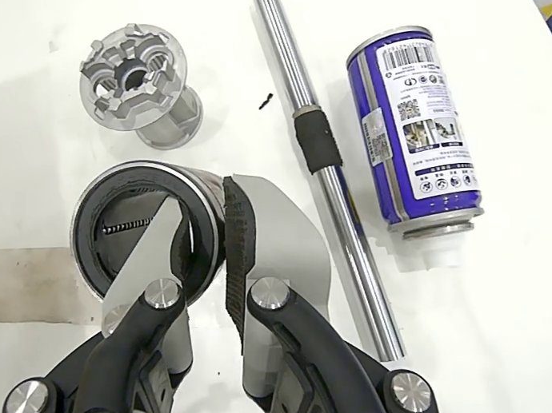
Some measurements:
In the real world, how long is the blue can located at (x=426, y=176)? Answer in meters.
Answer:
About 0.096 m.
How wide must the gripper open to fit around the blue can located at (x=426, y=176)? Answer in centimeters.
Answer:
About 4.2 cm.
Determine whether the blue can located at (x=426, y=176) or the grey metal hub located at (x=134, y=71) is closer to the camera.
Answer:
The blue can.
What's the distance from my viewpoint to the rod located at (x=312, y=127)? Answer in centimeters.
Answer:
About 20.5 cm.
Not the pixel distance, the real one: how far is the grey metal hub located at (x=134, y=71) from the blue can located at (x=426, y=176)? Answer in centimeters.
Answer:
About 15.0 cm.
